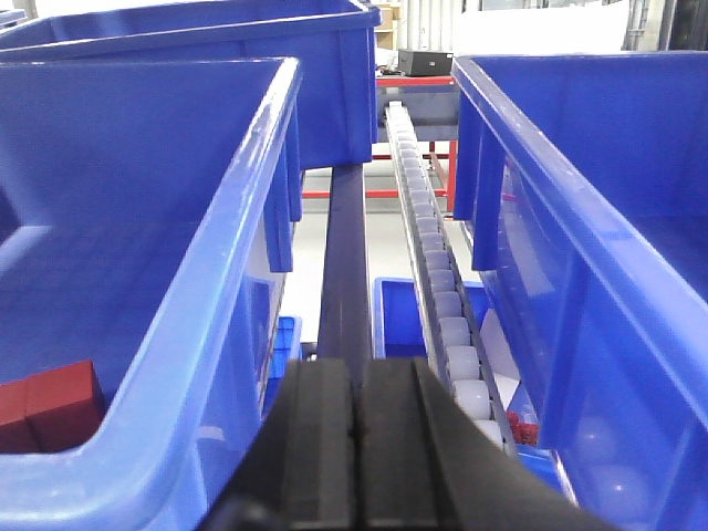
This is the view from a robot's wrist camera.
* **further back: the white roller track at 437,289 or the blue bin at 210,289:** the white roller track
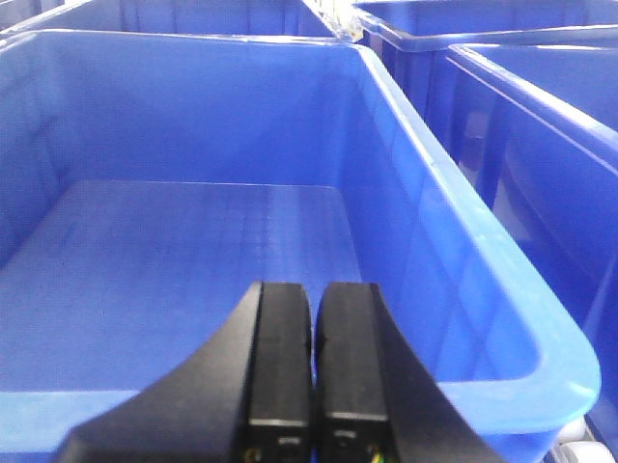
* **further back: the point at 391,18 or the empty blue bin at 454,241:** the point at 391,18
